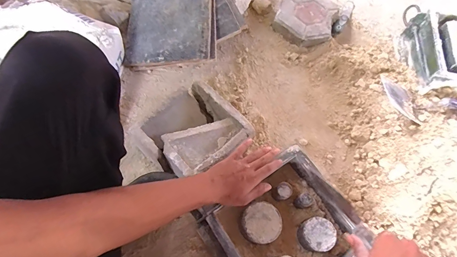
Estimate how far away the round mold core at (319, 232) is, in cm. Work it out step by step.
Endpoints: (297, 234), (337, 234)
Physical span ≈ 7.8 cm
Span in the image = 337 - 297 = 40 px
Focal length ≈ 290 px
Depth = focal length × physical span / span in the image = 290 × 7.8 / 40 = 56.5 cm
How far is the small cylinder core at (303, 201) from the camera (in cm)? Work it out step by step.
Endpoints: (293, 201), (314, 200)
Physical span ≈ 4.1 cm
Span in the image = √((314 - 293)² + (201 - 200)²) = 21 px
Depth = focal length × physical span / span in the image = 290 × 4.1 / 21 = 56.6 cm
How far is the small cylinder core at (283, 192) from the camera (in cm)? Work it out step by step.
Endpoints: (271, 191), (293, 191)
Physical span ≈ 4.4 cm
Span in the image = 293 - 271 = 22 px
Depth = focal length × physical span / span in the image = 290 × 4.4 / 22 = 58.0 cm
